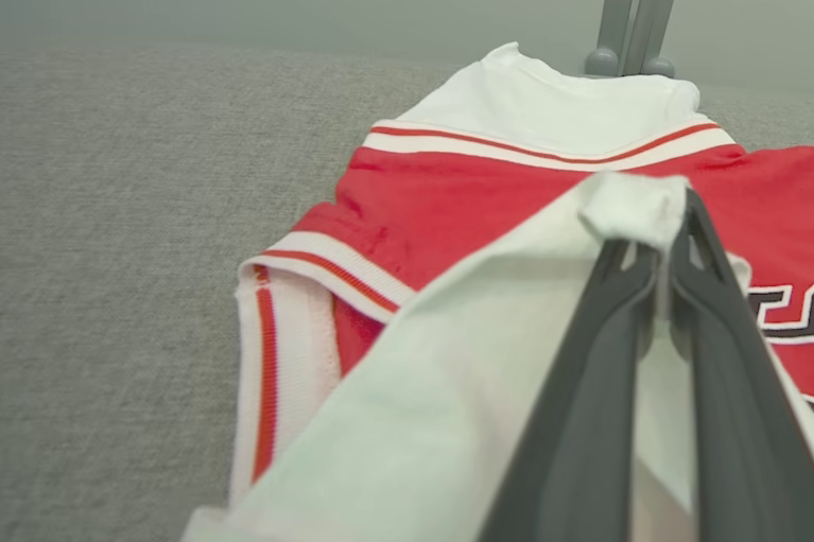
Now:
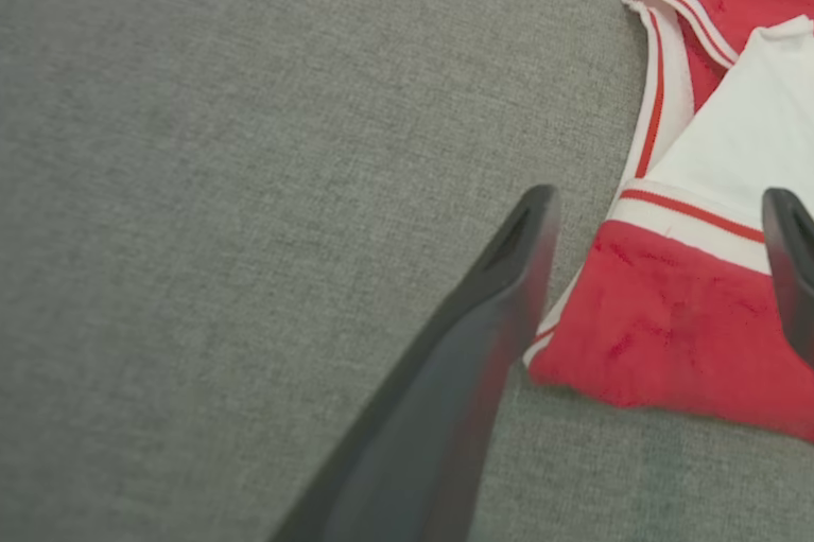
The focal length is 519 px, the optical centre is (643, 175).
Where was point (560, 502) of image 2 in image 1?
out of view
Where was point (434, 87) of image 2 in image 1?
out of view
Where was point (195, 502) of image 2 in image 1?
out of view
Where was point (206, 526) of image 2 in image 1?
out of view
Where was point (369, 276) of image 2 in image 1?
out of view
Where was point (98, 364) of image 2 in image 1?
out of view
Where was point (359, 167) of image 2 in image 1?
out of view
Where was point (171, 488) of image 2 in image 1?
out of view
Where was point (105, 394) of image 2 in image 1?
out of view
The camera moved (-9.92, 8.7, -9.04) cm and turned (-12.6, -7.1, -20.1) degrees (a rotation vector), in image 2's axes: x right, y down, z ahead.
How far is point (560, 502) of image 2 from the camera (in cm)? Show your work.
Match in image 1: out of view, so can't triangulate
Depth ≈ 13.3 cm
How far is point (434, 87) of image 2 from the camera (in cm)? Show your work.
Match in image 1: out of view, so can't triangulate
Depth ≈ 16.9 cm
